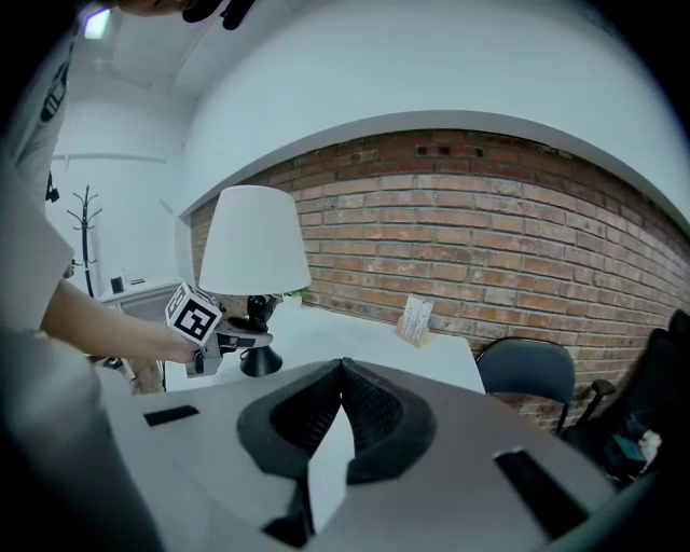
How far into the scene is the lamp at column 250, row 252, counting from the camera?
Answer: Approximately 21.9 cm
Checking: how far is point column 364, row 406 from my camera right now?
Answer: Approximately 8.1 cm
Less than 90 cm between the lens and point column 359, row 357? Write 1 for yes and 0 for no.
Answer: 1
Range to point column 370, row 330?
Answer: Approximately 54.8 cm
